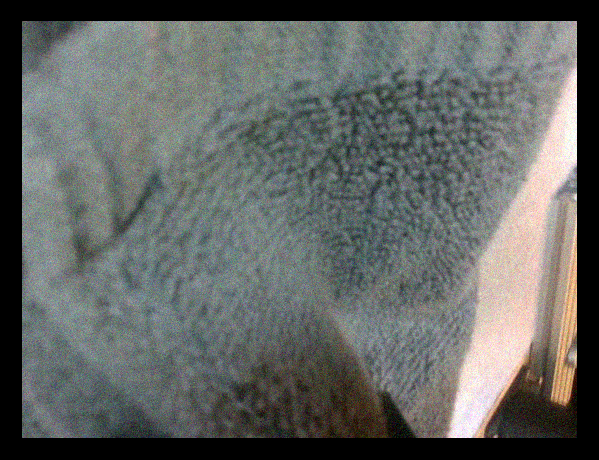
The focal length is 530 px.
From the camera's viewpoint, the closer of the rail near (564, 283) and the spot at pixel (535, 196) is the spot at pixel (535, 196).
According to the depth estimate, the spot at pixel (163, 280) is 8.5 centimetres from the camera.
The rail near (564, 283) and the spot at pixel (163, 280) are 36.7 centimetres apart.
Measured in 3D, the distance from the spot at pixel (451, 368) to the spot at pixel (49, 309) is 16.2 centimetres.
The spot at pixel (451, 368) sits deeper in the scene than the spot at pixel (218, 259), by 11.0 centimetres.
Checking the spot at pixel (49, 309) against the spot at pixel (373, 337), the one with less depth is the spot at pixel (49, 309).
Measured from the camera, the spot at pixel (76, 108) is 7.0 centimetres away.
